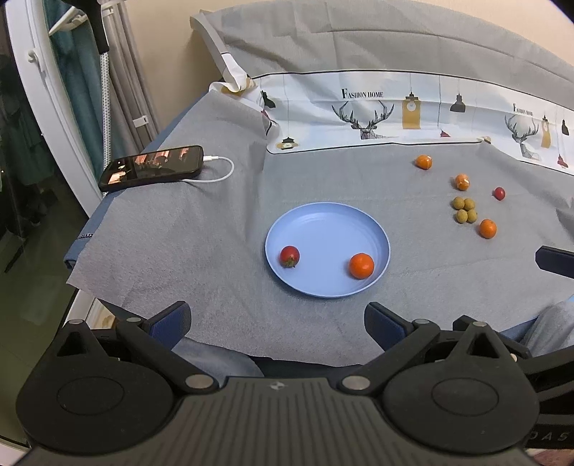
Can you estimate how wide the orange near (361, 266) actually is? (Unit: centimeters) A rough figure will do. 4
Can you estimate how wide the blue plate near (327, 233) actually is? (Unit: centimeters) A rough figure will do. 20
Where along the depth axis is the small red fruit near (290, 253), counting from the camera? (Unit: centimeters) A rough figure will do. 41
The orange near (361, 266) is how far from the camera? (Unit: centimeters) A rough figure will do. 38
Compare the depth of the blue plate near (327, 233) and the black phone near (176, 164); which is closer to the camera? black phone
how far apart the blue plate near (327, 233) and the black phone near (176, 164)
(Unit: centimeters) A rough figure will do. 27
